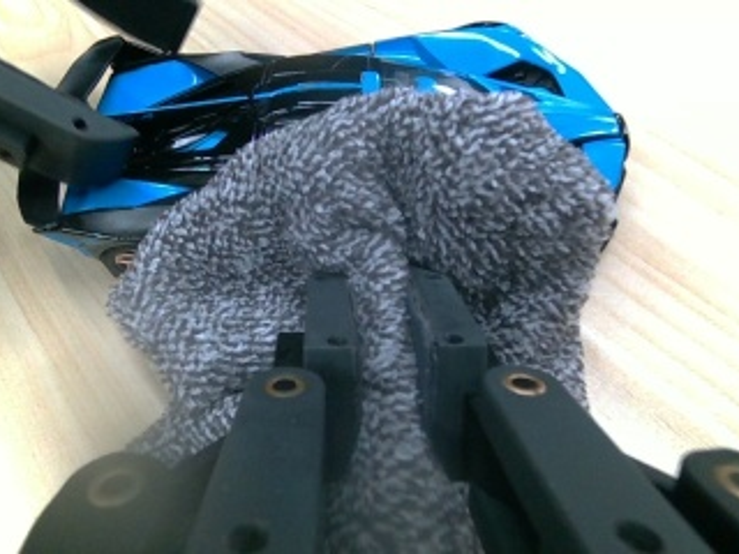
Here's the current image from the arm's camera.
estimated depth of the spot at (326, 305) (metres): 0.079
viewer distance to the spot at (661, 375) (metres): 0.115
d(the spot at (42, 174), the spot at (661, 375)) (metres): 0.147
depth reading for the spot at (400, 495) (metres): 0.067
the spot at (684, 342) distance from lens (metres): 0.118
